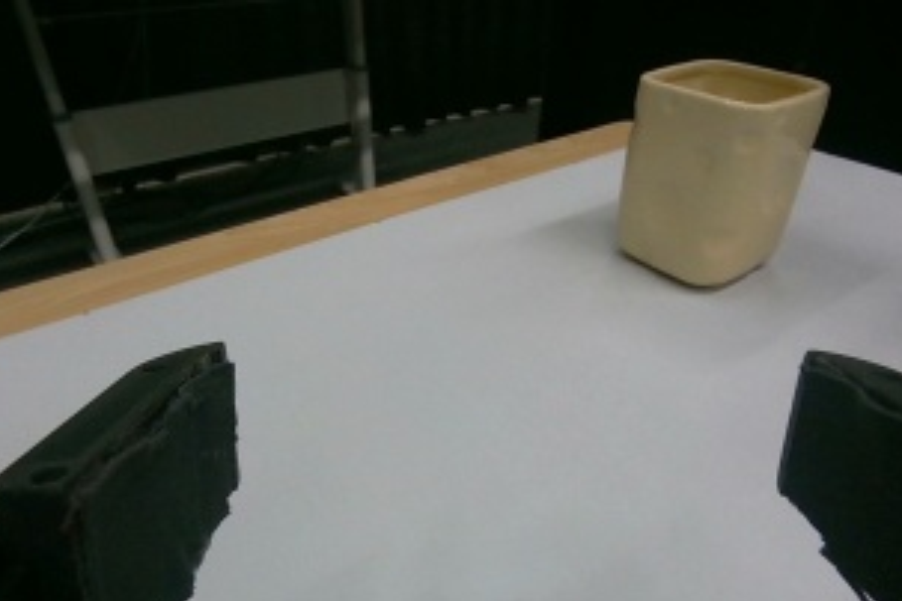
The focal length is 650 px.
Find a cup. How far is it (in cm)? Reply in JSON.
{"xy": [718, 171], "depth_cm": 34.4}
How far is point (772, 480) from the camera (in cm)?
27.0
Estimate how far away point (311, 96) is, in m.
1.767
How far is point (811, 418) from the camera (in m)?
0.088
